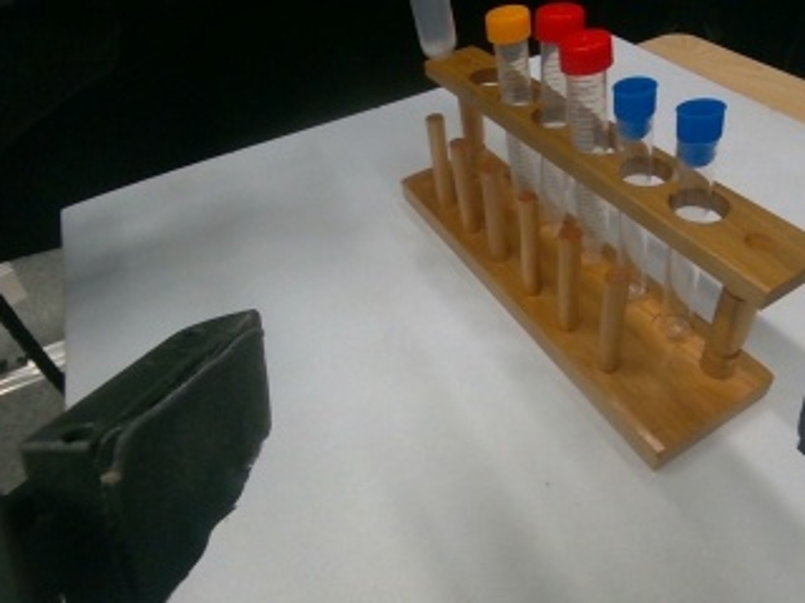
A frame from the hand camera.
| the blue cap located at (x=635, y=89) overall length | 22 millimetres |
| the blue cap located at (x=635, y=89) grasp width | 14 millimetres |
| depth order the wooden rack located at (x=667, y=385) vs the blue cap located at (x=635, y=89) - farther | the wooden rack |
